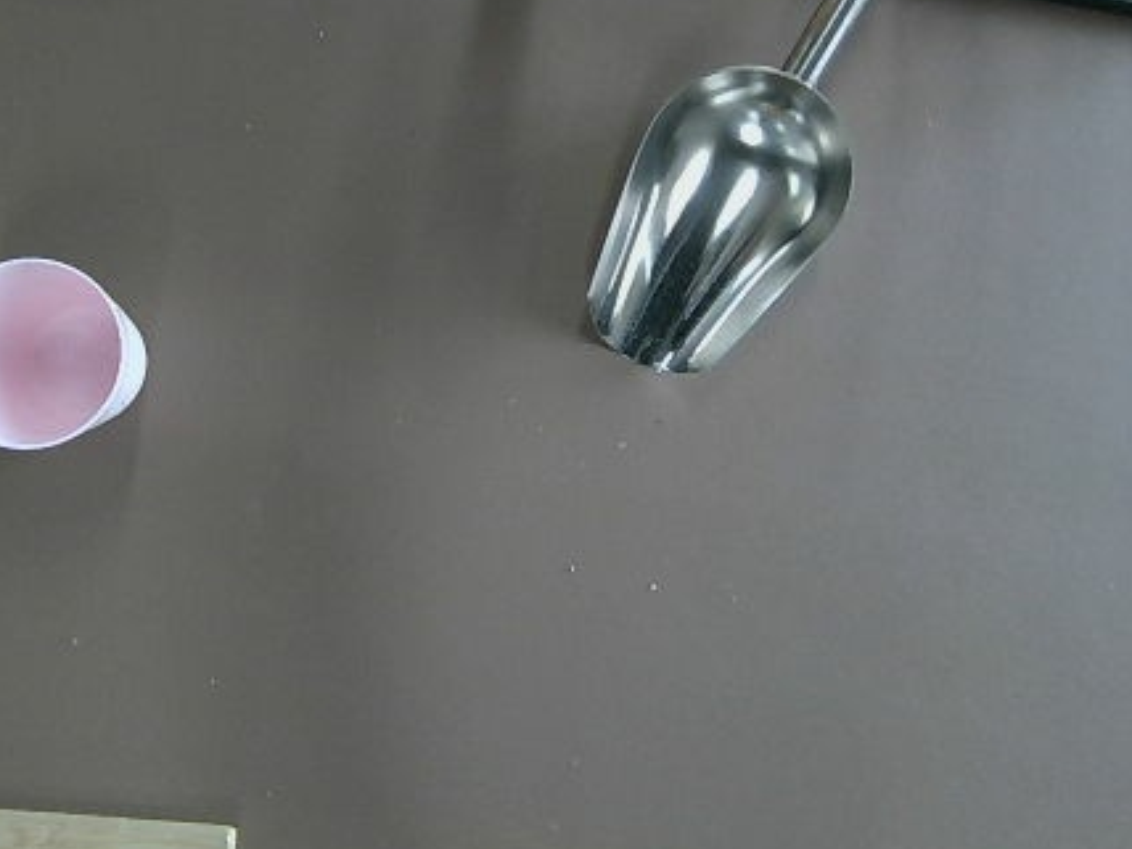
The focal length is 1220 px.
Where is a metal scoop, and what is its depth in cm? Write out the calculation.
Pixel: (739, 183)
Edge pixels: (685, 90), (851, 173)
Span in pixels = √((851 − 685)² + (173 − 90)²) = 186 px
Physical span ≈ 8.4 cm
Distance from the camera = focal length × physical span / span in pixels = 1220 × 8.4 / 186 = 55.1 cm
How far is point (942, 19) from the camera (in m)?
0.607
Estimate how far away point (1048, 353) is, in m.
0.594
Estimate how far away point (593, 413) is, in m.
0.579
